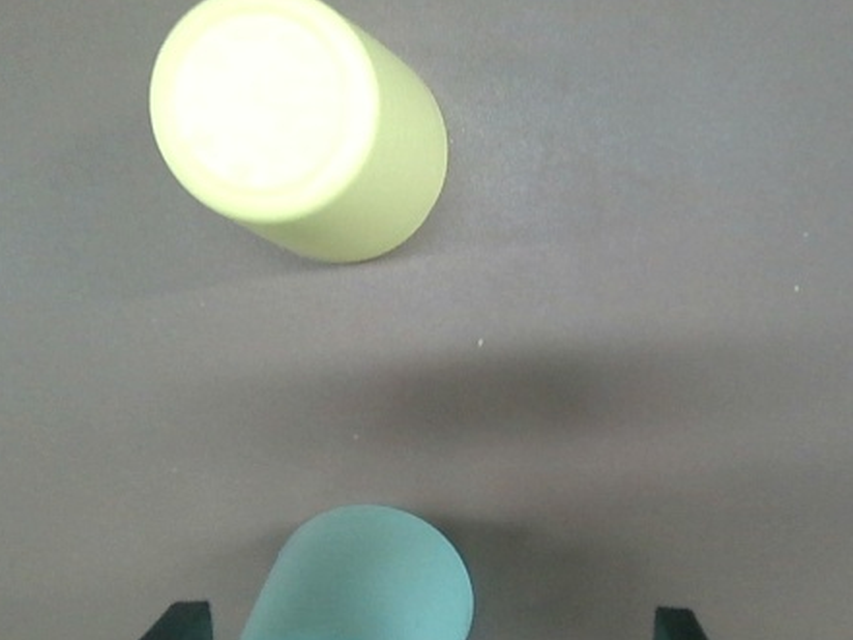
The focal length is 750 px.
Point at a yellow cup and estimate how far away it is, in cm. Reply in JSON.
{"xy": [294, 126], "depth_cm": 17.9}
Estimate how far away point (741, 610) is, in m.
0.274
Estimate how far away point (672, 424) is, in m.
0.268
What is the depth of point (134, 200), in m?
0.266
